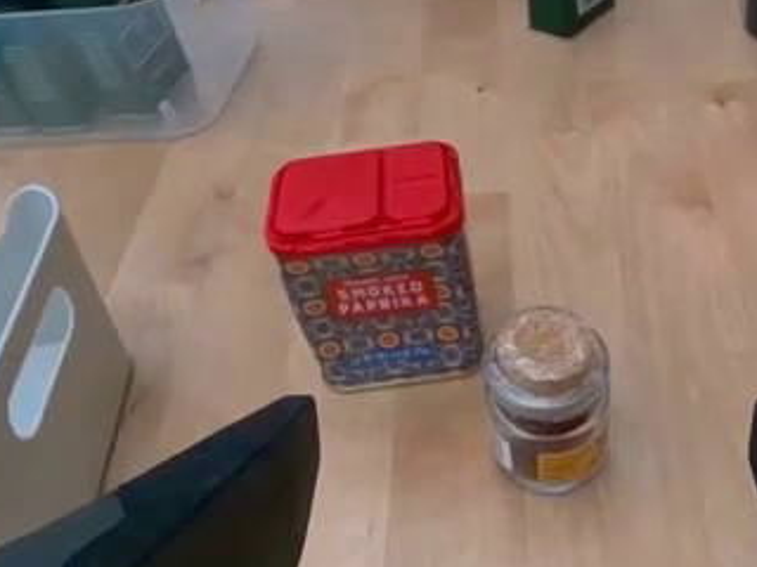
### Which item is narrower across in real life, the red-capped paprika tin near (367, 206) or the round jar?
round jar

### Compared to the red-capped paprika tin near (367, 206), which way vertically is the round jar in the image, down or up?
down

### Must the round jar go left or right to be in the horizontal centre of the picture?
left

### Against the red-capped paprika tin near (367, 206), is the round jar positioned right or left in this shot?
right

